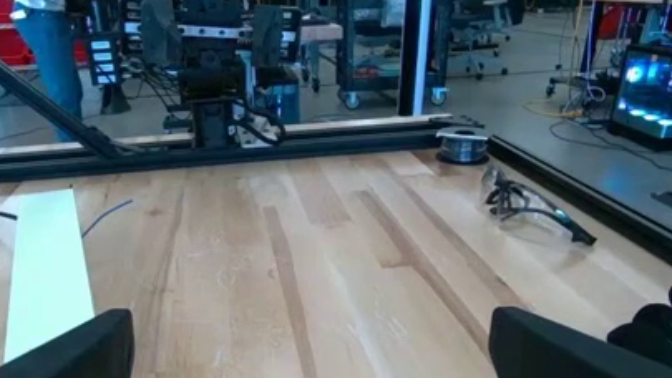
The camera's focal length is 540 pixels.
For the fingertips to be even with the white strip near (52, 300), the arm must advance 0.20 metres.
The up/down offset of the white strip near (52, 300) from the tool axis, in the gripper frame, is 0.09 metres down.
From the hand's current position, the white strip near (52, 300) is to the left.
